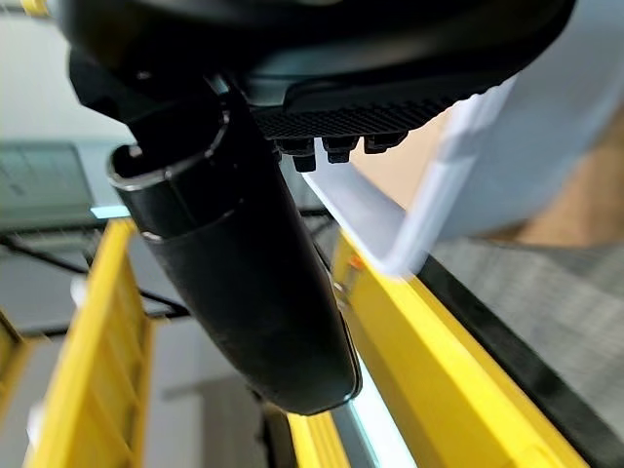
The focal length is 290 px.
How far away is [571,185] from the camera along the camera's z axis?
0.402m

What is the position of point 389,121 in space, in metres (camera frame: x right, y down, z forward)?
(0.020, -0.031, 0.077)

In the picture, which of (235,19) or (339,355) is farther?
(339,355)

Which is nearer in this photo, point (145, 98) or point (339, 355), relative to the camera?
point (145, 98)

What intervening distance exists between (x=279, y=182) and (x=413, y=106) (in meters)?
0.036

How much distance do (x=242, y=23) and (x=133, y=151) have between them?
0.035 meters

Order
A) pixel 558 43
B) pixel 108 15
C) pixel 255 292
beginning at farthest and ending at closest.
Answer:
pixel 558 43 > pixel 255 292 > pixel 108 15

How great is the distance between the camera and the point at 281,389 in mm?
91

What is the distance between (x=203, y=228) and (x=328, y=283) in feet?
0.141

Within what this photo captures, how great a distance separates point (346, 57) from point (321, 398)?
9.4cm

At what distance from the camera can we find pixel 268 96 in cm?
6.2

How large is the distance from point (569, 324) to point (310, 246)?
2.569 feet

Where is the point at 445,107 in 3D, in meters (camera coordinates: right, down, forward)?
(0.031, -0.031, 0.069)

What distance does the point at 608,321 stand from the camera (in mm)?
552

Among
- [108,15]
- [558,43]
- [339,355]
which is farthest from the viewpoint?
[558,43]

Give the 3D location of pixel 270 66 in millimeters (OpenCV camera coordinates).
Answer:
(-8, -33, 56)

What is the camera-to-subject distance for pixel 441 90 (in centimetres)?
6.2

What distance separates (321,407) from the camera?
3.90 inches

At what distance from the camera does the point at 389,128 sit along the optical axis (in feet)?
0.270

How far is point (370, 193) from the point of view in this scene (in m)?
0.570

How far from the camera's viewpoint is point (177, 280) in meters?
0.070

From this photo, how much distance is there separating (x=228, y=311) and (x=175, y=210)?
0.093ft
